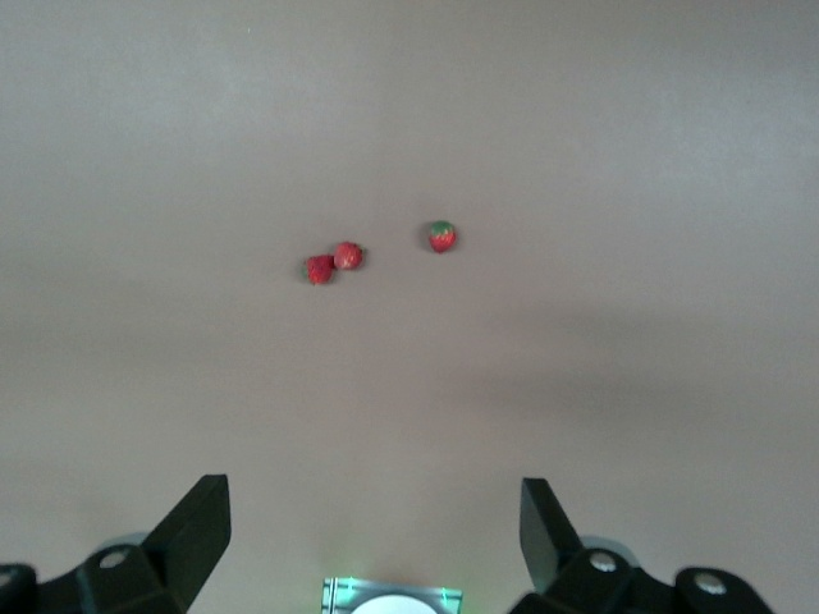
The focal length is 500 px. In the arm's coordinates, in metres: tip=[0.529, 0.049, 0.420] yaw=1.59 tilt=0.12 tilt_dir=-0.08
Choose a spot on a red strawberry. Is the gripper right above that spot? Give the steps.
Red strawberry: pixel (348, 259)
Where the gripper would land: (403, 275)
Error right in the image ≈ -0.060 m
Error up in the image ≈ 0.023 m
Image right, in the arm's axes = (cos(yaw), sin(yaw)) = (cos(1.59), sin(1.59)) = (-0.019, 1.000)
Image up, in the arm's axes = (-sin(yaw), cos(yaw)) = (-1.000, -0.019)
Move = error right · image right + error up · image up = -0.060 · (-0.019, 1.000) + 0.023 · (-1.000, -0.019) = (-0.022, -0.060) m
New position = tip + move = (0.529, 0.049) + (-0.022, -0.060) = (0.507, -0.011) m
Length of the move = √((-0.022)² + (-0.060)²) = 0.064 m
Lined up (within 0.02 m)? 0.064 ≥ 0.02, so no
